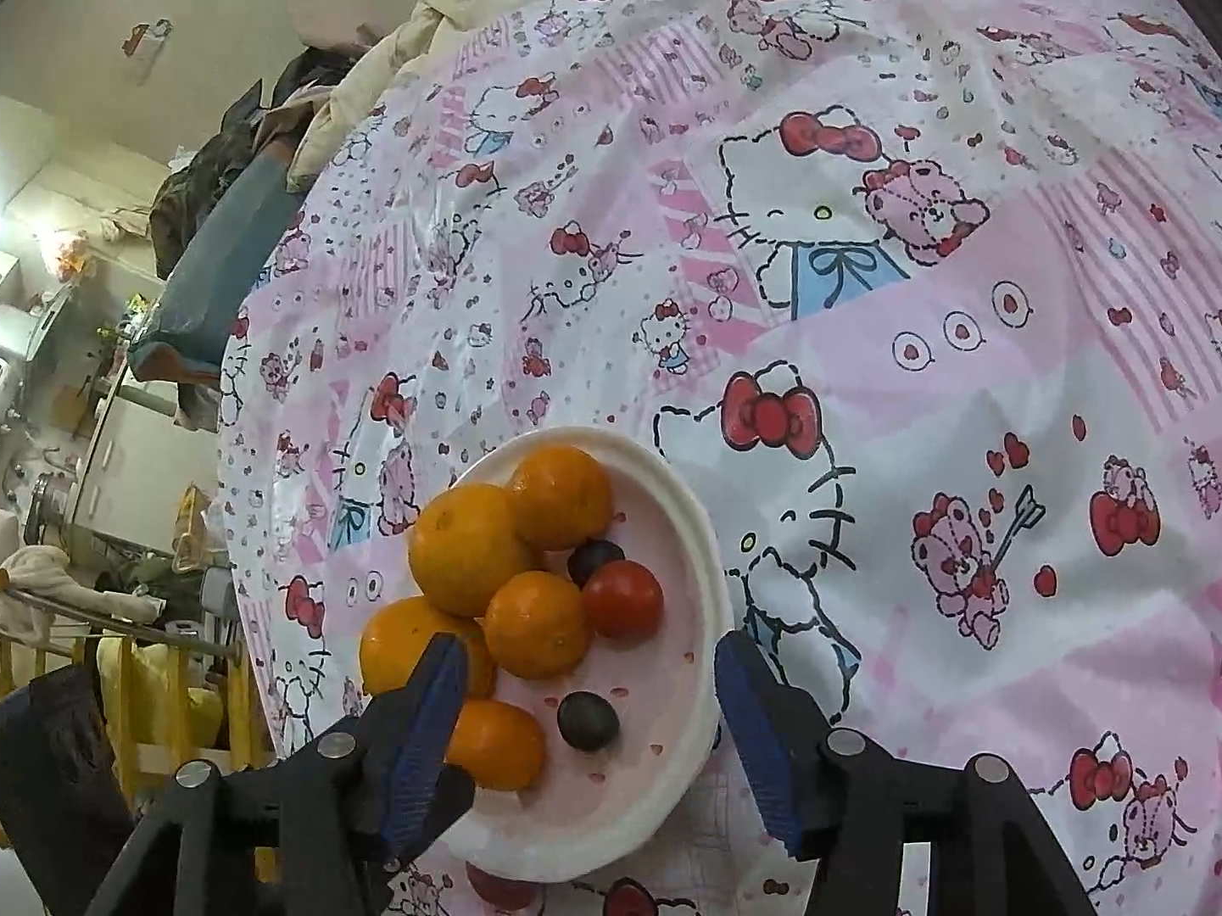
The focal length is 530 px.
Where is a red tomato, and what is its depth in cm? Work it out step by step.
Pixel: (622, 598)
Endpoints: (583, 599), (663, 599)
Apparent size = 663 - 583 = 80 px
Actual size ≈ 3.0 cm
Depth = focal length · actual size / apparent size = 530 · 3.0 / 80 = 19.9 cm
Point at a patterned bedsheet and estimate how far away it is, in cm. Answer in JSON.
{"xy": [915, 246], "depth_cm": 15.6}
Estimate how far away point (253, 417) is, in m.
0.439
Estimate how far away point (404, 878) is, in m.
0.230
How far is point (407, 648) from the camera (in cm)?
21.3
